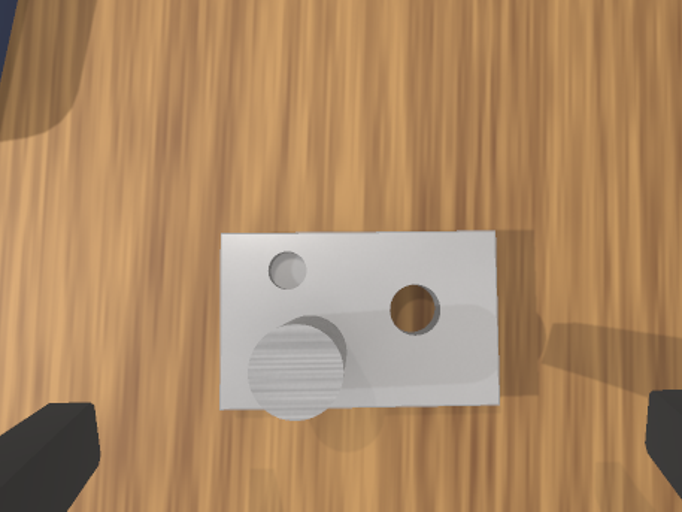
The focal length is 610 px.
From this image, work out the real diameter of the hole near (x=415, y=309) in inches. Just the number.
0.6
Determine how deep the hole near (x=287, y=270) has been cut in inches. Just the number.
0.2
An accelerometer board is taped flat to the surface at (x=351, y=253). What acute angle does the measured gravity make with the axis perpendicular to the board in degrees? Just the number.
0
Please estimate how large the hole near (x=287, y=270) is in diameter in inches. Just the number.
0.4
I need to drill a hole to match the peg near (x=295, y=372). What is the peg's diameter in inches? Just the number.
0.9
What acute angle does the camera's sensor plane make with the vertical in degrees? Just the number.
87
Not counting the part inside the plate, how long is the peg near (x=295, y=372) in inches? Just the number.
1.6
